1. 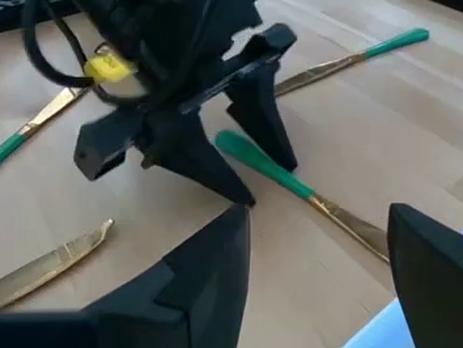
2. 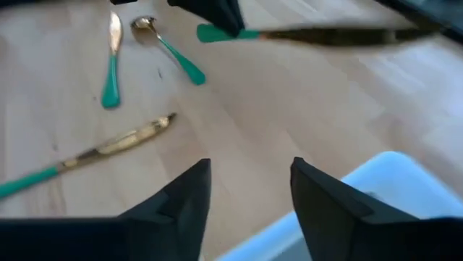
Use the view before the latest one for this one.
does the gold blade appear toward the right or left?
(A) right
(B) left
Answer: B
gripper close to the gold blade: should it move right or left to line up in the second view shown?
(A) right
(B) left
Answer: B
